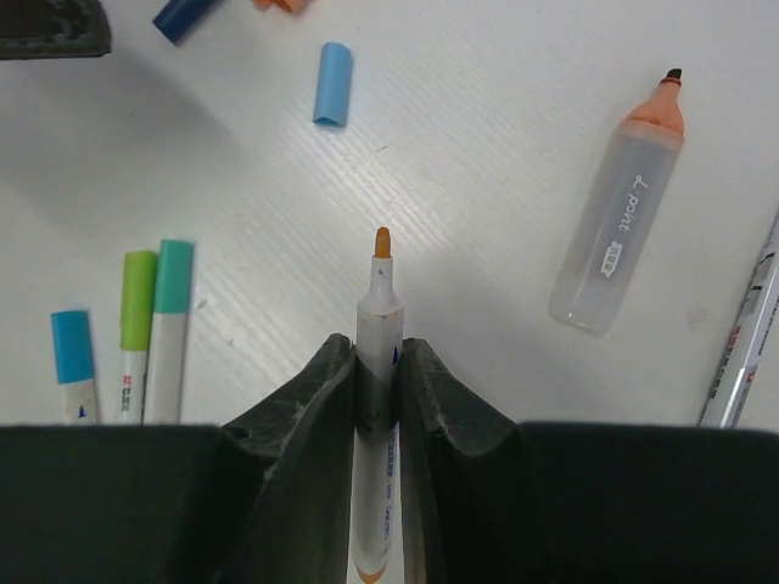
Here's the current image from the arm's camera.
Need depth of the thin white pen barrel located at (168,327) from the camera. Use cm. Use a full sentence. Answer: The thin white pen barrel located at (168,327) has a depth from the camera of 19.9 cm.
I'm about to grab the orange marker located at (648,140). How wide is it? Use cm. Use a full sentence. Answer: Measured across, the orange marker located at (648,140) comes to 2.4 cm.
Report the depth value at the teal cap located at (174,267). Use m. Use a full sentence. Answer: The teal cap located at (174,267) is at a depth of 0.196 m.
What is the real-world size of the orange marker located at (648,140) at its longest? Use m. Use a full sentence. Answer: The estimated length of the orange marker located at (648,140) is 0.103 m.
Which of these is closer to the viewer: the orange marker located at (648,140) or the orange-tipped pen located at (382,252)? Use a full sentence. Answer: Of the two, the orange marker located at (648,140) and the orange-tipped pen located at (382,252), the one nearest the camera is the orange-tipped pen.
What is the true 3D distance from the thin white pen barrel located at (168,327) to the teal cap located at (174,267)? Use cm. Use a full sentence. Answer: Between the thin white pen barrel located at (168,327) and the teal cap located at (174,267), the distance is 2.6 cm.
